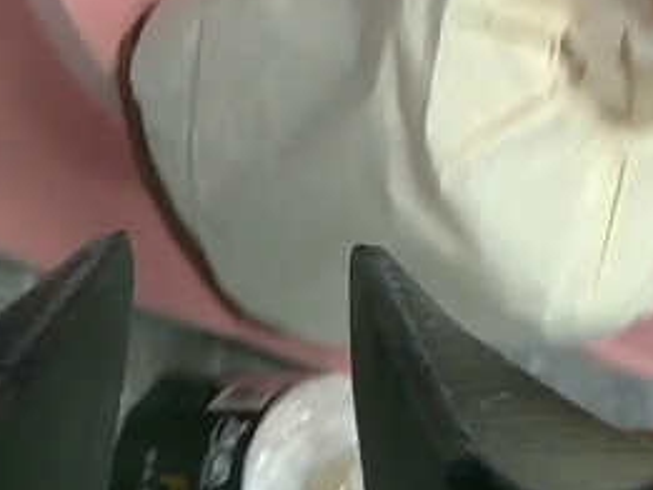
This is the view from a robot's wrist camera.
### is point (481, 173) further away than 4 inches from cam
(Y/N)
Y

### Point (51, 258) is how far from point (556, 31) in inches? A rough figure will do.
around 12 inches

### Quick check: how far is point (431, 443) from point (146, 206) in inches? A rough figure will do.
around 15 inches

### Quick check: how far is point (481, 173) from point (316, 291) in inches? A rough figure will do.
around 2 inches

### Is point (316, 291) nearer to the camera than point (146, 206), or the other way round?
point (316, 291)

### What's the depth of point (51, 258) in this frame in inches? A rough figure will do.
around 17 inches

### How much larger is the depth of point (121, 473) than that of point (556, 31) in inches? A rough figure will do.
around 10 inches

